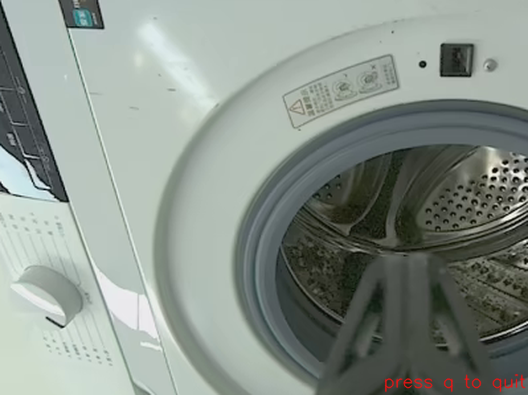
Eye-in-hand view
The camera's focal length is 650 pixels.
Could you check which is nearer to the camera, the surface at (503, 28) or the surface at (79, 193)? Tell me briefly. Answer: It's the surface at (503, 28).
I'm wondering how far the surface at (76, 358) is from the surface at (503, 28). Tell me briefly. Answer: Around 19 in.
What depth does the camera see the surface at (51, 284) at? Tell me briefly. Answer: It's about 23 in away.
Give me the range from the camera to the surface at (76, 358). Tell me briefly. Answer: That's 25 in.
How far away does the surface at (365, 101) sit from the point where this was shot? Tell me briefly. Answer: The depth is 18 in.
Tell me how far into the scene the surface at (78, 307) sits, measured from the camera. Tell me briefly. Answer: 24 in.
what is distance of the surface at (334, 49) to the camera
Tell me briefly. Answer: About 17 in.
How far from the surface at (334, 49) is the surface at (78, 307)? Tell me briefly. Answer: That's roughly 13 in.
